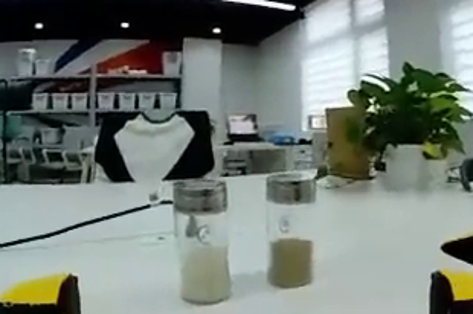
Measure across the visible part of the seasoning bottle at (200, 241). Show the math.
True size ≈ 4.7 cm
Opposite edges: (177, 243), (226, 240)
Size in pixels = √((226 − 177)² + (243 − 240)²) = 49 px
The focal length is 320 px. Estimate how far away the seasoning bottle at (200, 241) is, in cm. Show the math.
Depth = focal length × true size ÷ size in pixels = 320 × 4.7 ÷ 49 = 30.7 cm
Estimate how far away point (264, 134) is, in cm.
376.2
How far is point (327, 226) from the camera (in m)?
0.559
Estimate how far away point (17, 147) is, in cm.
369.5
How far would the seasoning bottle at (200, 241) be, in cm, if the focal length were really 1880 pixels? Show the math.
Depth = focal length × true size ÷ size in pixels = 1880 × 4.7 ÷ 49 = 180.3 cm
